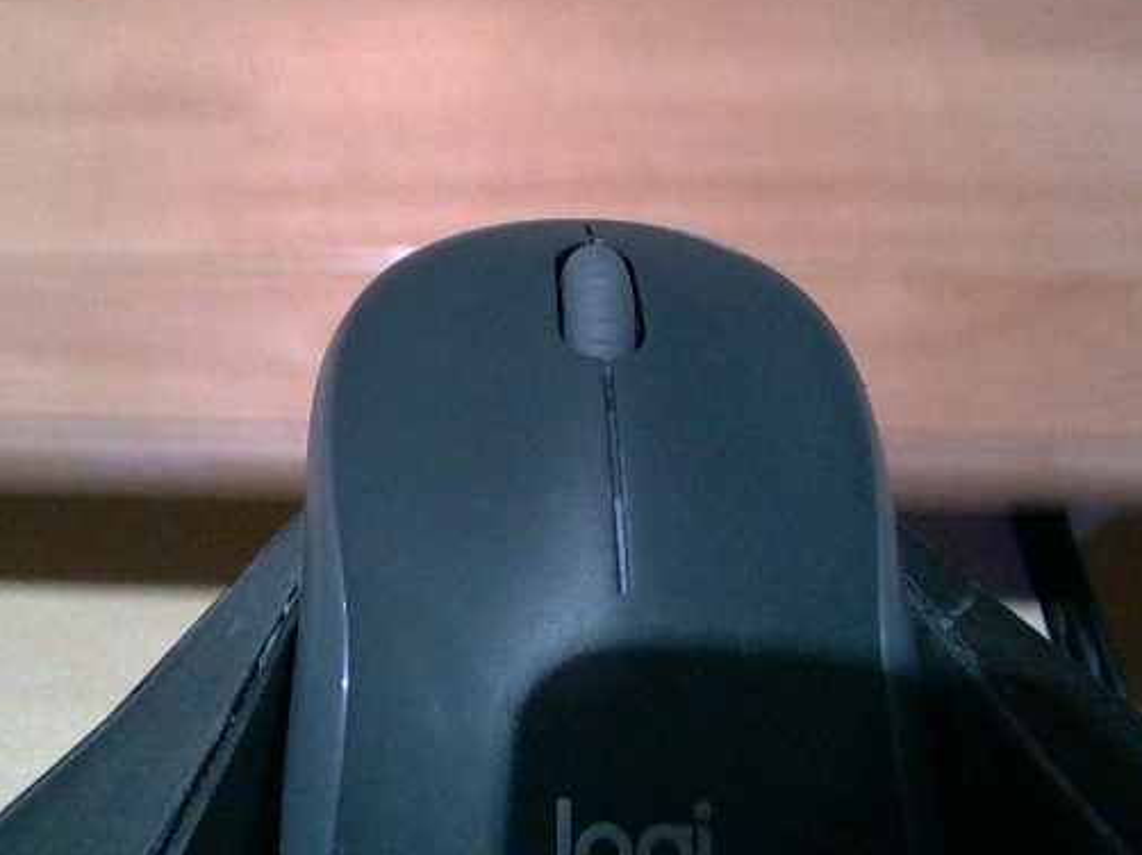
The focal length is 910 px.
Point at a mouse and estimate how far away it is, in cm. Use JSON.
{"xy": [606, 628], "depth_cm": 7.0}
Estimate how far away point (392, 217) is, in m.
0.225
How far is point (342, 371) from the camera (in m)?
0.086
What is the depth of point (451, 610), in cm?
7.1
